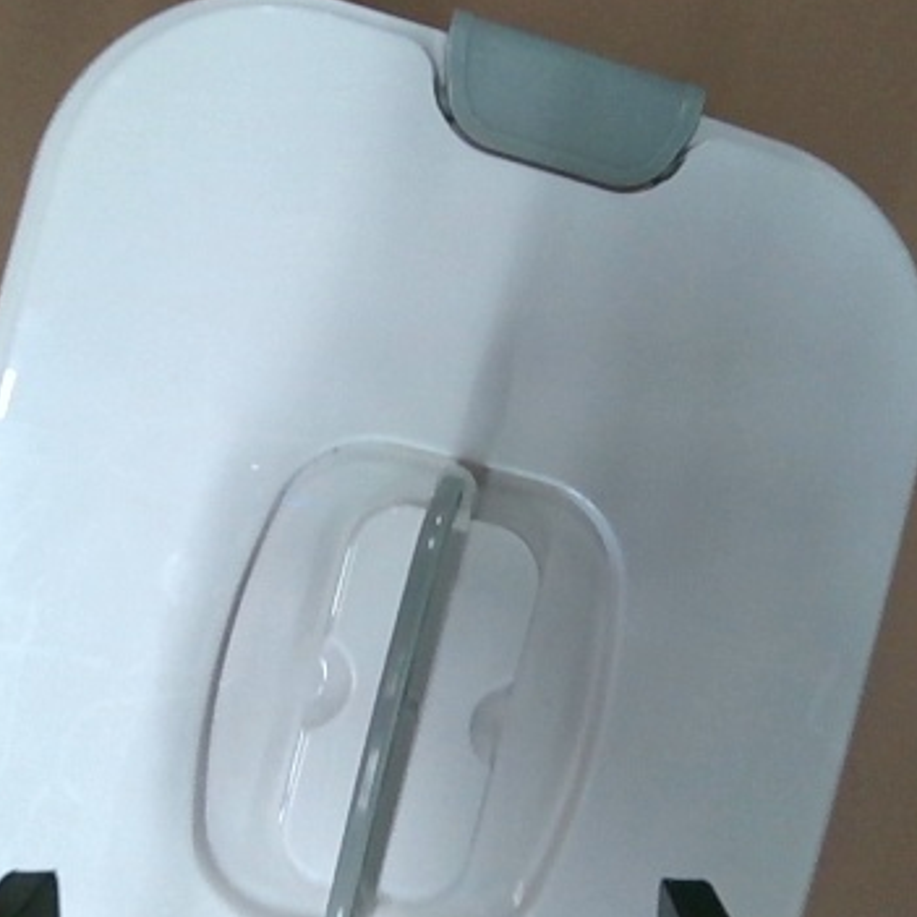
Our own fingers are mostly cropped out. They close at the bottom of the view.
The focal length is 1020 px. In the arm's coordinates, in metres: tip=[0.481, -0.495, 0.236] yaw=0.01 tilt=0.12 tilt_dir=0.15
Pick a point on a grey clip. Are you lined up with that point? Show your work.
Grey clip: pixel (531, 100)
Spot straight below the gripper: (343, 740)
Error right in the image ≈ 0.050 m
Error up in the image ≈ 0.158 m
Image right, in the arm's axes = (cos(yaw), sin(yaw)) = (cos(0.01), sin(0.01)) = (1.000, 0.010)
Image up, in the arm's axes = (-sin(yaw), cos(yaw)) = (-0.010, 1.000)
Move = error right × image right + error up × image up = 0.050 × (1.000, 0.010) + 0.158 × (-0.010, 1.000) = (0.048, 0.159) m
Target = tip + move = (0.481, -0.495) + (0.048, 0.159) = (0.529, -0.336) m
Length of the move = √(0.048² + 0.159²) = 0.166 m
Lined up (within 0.02 m)? 0.166 ≥ 0.02, so no
